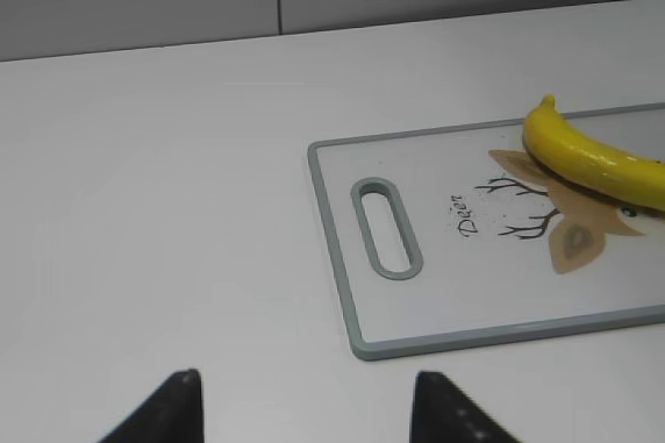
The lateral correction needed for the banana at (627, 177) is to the right.
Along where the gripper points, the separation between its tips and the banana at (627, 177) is 33 cm.
